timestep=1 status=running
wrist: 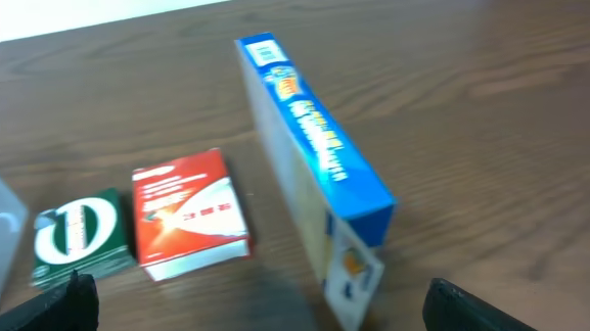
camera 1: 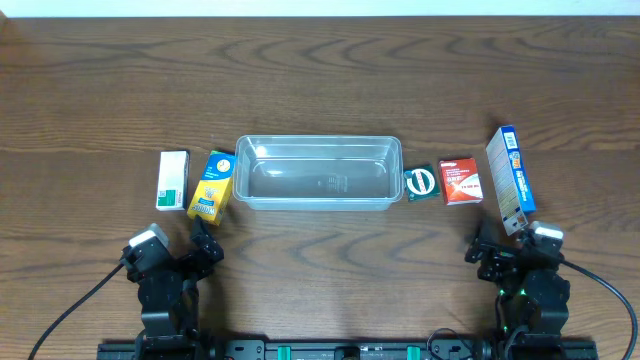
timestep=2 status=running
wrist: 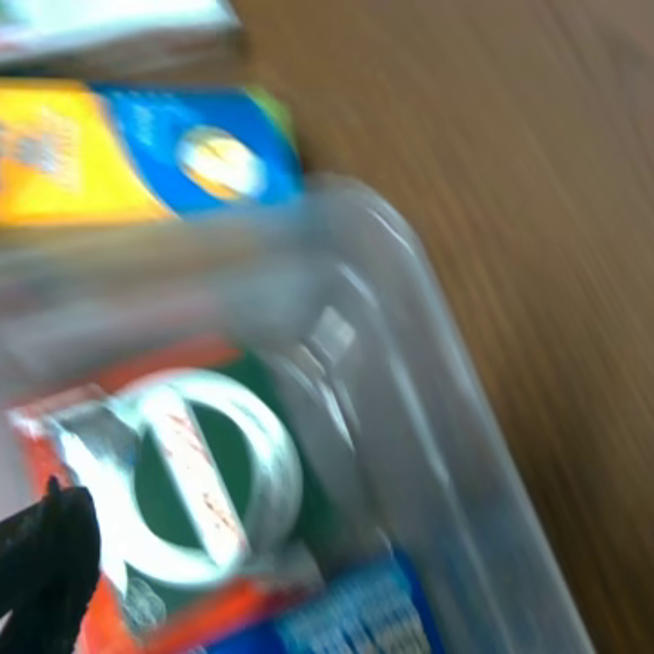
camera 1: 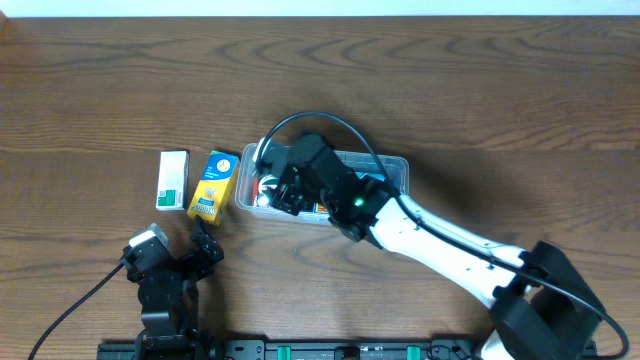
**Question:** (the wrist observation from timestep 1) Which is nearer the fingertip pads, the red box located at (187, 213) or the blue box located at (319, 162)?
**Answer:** the blue box

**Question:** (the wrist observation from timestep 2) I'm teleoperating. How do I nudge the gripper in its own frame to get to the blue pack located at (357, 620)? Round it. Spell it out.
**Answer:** left: one centimetre, down: nine centimetres and forward: six centimetres

